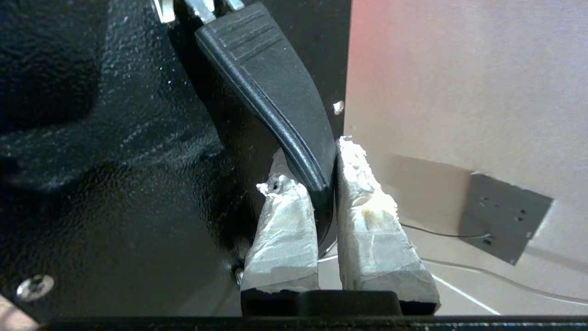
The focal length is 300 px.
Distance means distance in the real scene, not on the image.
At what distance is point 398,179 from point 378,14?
0.915 ft

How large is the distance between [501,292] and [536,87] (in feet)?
1.449

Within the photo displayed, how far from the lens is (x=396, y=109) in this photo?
414 millimetres

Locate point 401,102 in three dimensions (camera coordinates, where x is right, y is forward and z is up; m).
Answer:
(0.143, 0.400, 0.089)

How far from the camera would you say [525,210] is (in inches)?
15.53

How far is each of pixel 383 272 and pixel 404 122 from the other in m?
0.381

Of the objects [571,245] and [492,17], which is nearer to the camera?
[492,17]

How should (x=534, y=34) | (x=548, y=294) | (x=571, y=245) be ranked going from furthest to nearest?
(x=548, y=294) > (x=571, y=245) > (x=534, y=34)

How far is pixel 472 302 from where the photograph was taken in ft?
2.128

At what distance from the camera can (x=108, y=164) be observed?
9.5 cm

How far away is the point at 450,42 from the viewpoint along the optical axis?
1.009 ft

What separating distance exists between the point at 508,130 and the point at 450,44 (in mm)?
120

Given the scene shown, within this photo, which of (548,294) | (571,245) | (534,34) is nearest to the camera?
(534,34)

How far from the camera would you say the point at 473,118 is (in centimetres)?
35.1

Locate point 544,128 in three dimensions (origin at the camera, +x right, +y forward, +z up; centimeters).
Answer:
(26.2, 30.8, 4.2)

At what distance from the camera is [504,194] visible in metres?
0.398

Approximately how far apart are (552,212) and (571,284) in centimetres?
15.1

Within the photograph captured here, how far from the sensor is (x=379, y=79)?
397mm

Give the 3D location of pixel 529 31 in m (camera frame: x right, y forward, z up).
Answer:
(0.208, 0.260, 0.121)

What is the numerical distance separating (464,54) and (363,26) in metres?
0.119

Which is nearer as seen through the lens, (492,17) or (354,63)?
(492,17)

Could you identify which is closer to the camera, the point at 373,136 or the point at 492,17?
the point at 492,17

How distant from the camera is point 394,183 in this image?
53.0 cm
